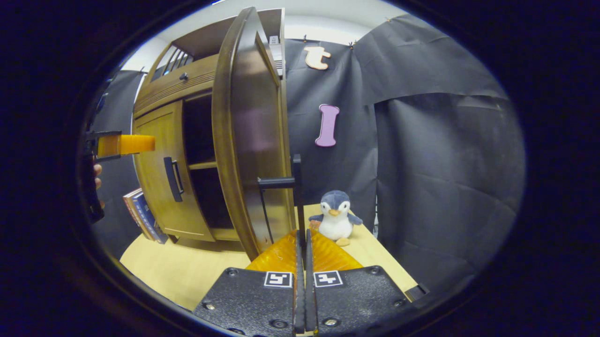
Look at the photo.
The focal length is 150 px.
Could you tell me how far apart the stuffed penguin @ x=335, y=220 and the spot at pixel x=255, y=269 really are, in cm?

approx 44.9 cm

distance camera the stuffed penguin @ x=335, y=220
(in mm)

About 479 mm.

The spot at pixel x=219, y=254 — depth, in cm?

About 44.6 cm from the camera.

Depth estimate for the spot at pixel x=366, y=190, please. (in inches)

40.0 in or so.

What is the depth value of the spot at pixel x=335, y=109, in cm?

It's roughly 90.7 cm from the lens.

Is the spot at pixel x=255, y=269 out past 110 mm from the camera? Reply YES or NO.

NO

